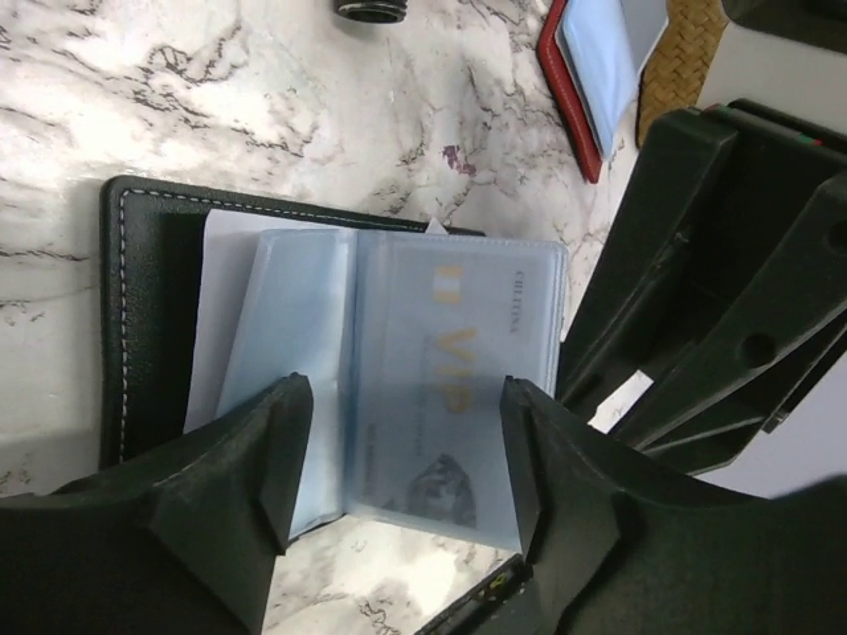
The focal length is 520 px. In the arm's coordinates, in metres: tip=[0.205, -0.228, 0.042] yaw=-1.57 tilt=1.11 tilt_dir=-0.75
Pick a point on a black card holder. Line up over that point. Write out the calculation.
Black card holder: at (151, 218)
Going straight down, the gripper lands at: (353, 378)
Gap right in the picture ~ -0.055 m
Gap up in the picture ~ 0.048 m
Picture right, in the arm's axes = (cos(yaw), sin(yaw)) = (cos(-1.57), sin(-1.57)) = (0.001, -1.000)
Picture up, in the arm's axes = (-sin(yaw), cos(yaw)) = (1.000, 0.001)
Move = gap right * picture right + gap up * picture up = -0.055 * (0.001, -1.000) + 0.048 * (1.000, 0.001) = (0.048, 0.055) m
Goal = tip + move = (0.205, -0.228) + (0.048, 0.055) = (0.253, -0.173) m
Length of the move = sqrt(0.048**2 + 0.055**2) = 0.073 m
Lined up before moving (within 0.02 m)? 0.073 >= 0.02, so no
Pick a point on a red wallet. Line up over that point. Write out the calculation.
Red wallet: at (560, 80)
Going straight down, the gripper lands at: (353, 378)
Gap right in the picture ~ 0.155 m
Gap up in the picture ~ 0.125 m
Picture right, in the arm's axes = (cos(yaw), sin(yaw)) = (cos(-1.57), sin(-1.57)) = (0.001, -1.000)
Picture up, in the arm's axes = (-sin(yaw), cos(yaw)) = (1.000, 0.001)
Move = gap right * picture right + gap up * picture up = 0.155 * (0.001, -1.000) + 0.125 * (1.000, 0.001) = (0.125, -0.155) m
Goal = tip + move = (0.205, -0.228) + (0.125, -0.155) = (0.330, -0.383) m
Length of the move = sqrt(0.125**2 + (-0.155)**2) = 0.199 m
Lined up before moving (within 0.02 m)? 0.199 >= 0.02, so no
